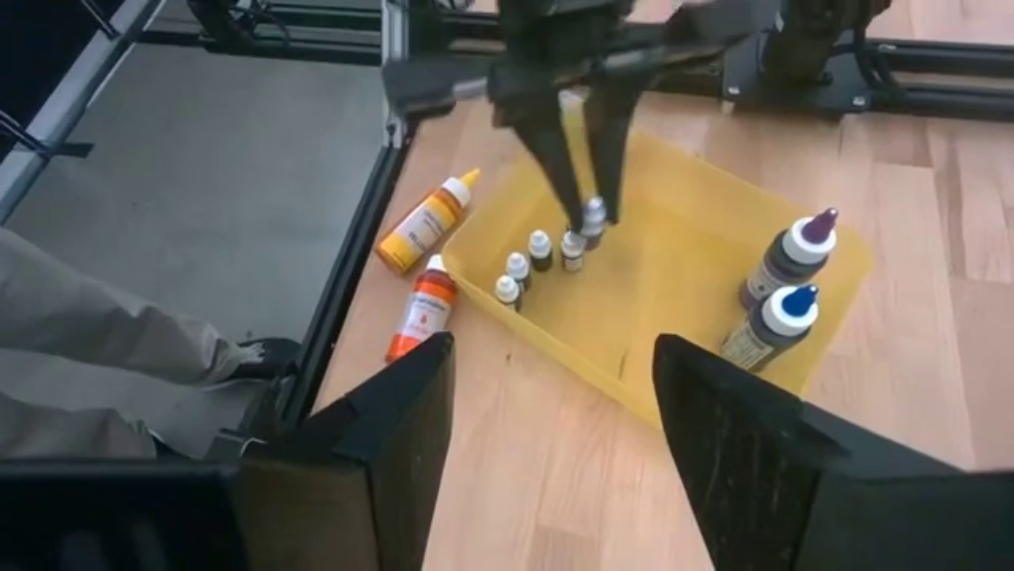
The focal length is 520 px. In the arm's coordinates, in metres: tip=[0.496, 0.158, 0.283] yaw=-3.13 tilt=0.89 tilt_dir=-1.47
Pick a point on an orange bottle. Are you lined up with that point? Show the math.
Orange bottle: pixel (425, 226)
Going straight down, the gripper lands at: (567, 514)
Error right in the image ≈ -0.107 m
Error up in the image ≈ 0.223 m
Image right, in the arm's axes = (cos(yaw), sin(yaw)) = (cos(-3.13), sin(-3.13)) = (-1.000, -0.012)
Image up, in the arm's axes = (-sin(yaw), cos(yaw)) = (0.012, -1.000)
Move = error right * image right + error up * image up = -0.107 * (-1.000, -0.012) + 0.223 * (0.012, -1.000) = (0.110, -0.222) m
Goal = tip + move = (0.496, 0.158) + (0.110, -0.222) = (0.606, -0.064) m
Length of the move = sqrt(0.110^2 + (-0.222)^2) = 0.248 m
Lined up (within 0.02 m)? 0.248 >= 0.02, so no
